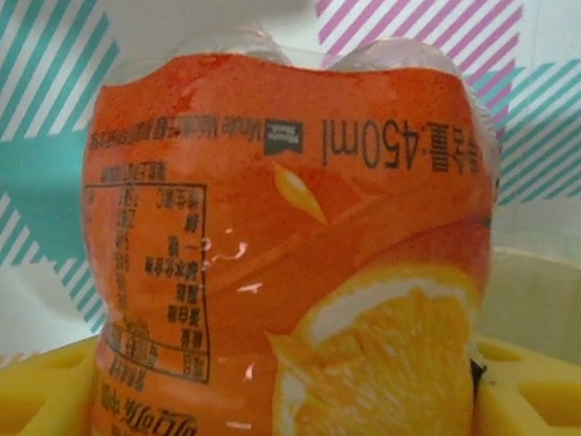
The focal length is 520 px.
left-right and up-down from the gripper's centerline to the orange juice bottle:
0.1 cm right / 3.9 cm up
